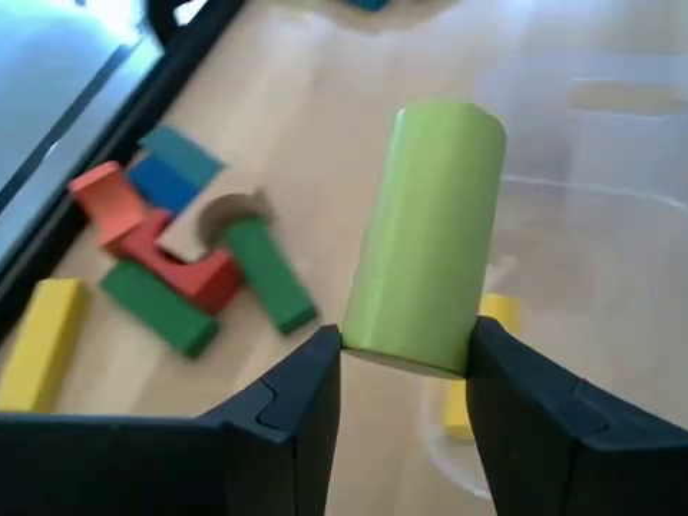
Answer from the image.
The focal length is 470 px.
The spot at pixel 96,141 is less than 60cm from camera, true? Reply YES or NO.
YES.

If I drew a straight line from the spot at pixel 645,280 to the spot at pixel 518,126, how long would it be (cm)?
I'd say 12.4cm.

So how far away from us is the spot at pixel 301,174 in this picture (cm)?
I'd say 30.8cm.

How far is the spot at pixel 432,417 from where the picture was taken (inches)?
Roughly 8.7in from the viewpoint.

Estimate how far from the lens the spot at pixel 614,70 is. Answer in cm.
It's roughly 31.9cm from the lens.

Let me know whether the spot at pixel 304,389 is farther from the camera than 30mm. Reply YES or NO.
YES.

